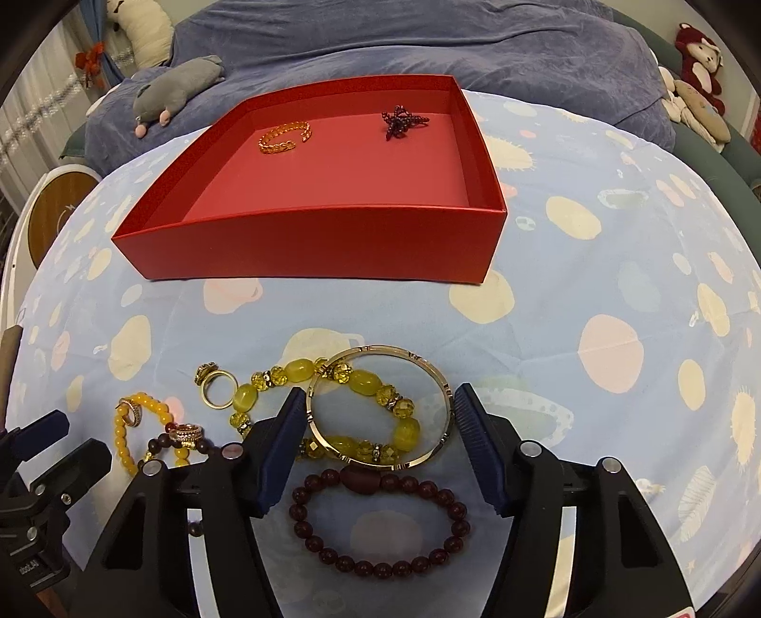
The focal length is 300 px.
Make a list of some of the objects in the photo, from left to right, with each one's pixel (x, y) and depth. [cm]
1. dark brown bead bracelet: [155, 446], 10.7 cm
2. gold ring: [187, 434], 11.1 cm
3. gold ring: [209, 376], 13.1 cm
4. dark brown bead bracelet: [363, 481], 10.4 cm
5. red box: [390, 177], 20.0 cm

